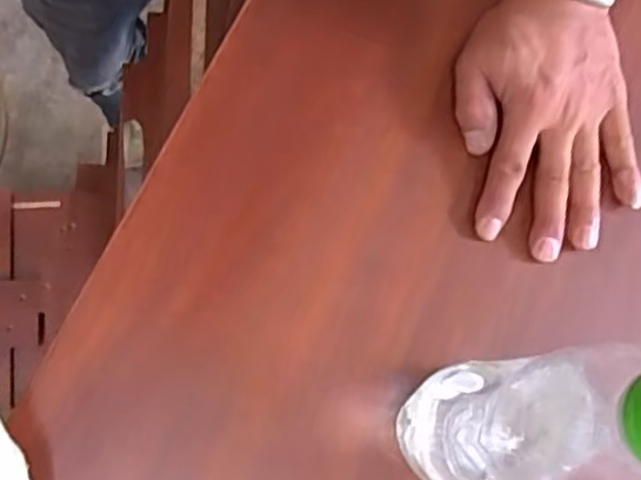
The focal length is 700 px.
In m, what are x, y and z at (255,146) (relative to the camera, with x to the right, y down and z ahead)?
(-0.048, -0.062, 0.484)

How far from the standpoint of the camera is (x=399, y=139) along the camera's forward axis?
1.667 ft

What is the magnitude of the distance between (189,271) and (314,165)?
11.2 cm

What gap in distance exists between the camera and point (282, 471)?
1.425 feet

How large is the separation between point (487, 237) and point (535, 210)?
0.115 ft

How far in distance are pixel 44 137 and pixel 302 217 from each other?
1.09 metres

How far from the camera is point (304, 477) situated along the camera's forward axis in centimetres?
43.6

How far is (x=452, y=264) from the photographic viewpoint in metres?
0.50

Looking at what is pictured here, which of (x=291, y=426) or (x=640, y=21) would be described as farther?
(x=640, y=21)

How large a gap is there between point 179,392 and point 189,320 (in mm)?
47

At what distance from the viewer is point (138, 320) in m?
0.44

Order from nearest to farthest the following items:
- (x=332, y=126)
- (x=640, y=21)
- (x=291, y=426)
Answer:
1. (x=291, y=426)
2. (x=332, y=126)
3. (x=640, y=21)

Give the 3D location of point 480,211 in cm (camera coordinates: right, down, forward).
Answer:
(9.9, -1.6, 50.0)

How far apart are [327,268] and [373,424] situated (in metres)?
0.10

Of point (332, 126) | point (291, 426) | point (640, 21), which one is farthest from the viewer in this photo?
point (640, 21)

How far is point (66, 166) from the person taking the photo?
4.544ft

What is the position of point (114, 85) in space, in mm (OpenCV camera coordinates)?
(-281, -206, 926)

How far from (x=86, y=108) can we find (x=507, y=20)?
3.616 ft

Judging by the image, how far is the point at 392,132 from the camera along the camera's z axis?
0.51 metres

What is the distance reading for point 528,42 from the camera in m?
0.50

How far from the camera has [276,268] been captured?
46.7 cm

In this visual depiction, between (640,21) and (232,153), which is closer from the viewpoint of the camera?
(232,153)
